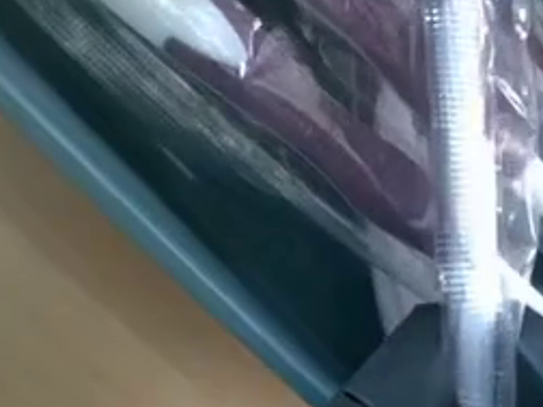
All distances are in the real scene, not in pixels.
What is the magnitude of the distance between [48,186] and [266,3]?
5.5cm

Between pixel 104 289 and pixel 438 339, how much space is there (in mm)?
72

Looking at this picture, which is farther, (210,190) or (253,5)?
(210,190)

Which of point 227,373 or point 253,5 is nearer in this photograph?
point 253,5

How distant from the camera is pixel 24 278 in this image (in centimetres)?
13.4

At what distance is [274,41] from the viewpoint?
10.5 cm

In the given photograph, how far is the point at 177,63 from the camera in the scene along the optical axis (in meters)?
0.109

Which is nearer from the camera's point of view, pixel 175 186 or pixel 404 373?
pixel 404 373

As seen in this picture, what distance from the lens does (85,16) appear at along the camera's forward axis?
0.113 metres

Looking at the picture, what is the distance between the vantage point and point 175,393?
14.1 cm

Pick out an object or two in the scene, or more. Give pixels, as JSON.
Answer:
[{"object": "crinkly clear-wrapped white toothbrush", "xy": [453, 143]}]

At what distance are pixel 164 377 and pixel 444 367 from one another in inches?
2.92

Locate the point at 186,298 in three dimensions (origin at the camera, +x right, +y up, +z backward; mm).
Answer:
(-16, -18, -141)

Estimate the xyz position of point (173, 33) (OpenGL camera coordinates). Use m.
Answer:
(-0.014, 0.025, -0.107)

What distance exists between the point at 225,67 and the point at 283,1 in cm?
1.3

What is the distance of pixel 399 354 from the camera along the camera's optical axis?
8.2 centimetres

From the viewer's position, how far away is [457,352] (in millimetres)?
82

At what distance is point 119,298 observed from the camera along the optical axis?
0.138 metres
